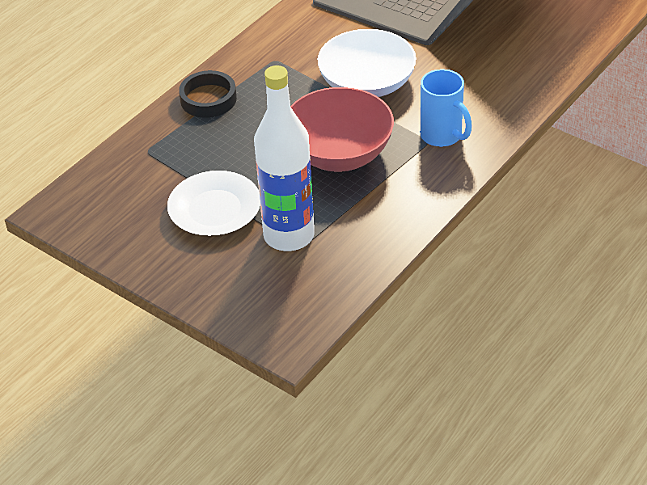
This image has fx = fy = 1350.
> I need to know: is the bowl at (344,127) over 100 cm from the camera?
Yes
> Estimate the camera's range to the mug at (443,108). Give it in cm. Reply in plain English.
Around 207 cm.
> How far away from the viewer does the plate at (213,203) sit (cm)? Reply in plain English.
204 cm or so.
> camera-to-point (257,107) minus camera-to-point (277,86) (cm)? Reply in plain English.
It's 42 cm deeper.
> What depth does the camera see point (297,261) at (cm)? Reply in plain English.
Close to 196 cm.
